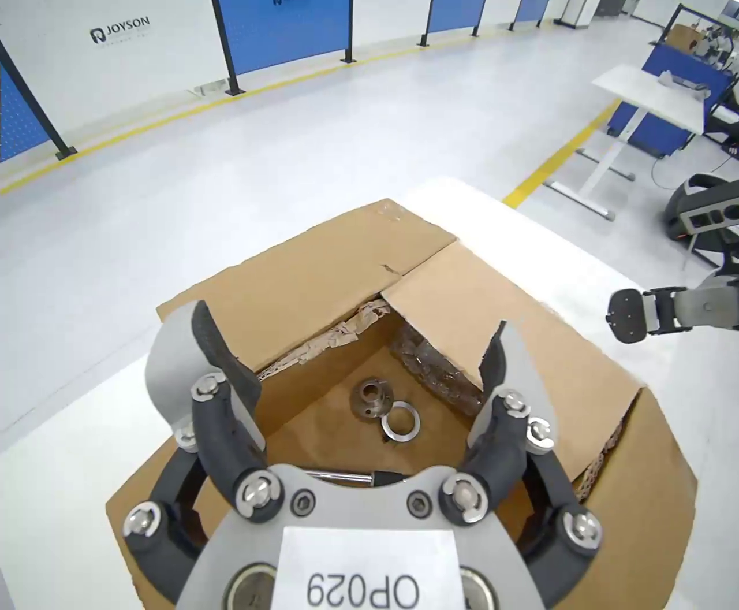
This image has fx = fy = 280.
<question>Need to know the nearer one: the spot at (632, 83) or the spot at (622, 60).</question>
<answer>the spot at (632, 83)</answer>
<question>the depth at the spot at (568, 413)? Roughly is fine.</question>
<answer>0.2 meters</answer>
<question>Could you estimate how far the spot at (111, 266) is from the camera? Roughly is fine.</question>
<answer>1.3 meters</answer>
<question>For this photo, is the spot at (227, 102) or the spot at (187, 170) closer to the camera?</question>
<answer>the spot at (187, 170)</answer>
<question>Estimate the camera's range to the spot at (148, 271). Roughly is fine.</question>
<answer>1.2 meters</answer>
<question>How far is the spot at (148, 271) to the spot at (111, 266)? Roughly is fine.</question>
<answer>0.2 meters</answer>
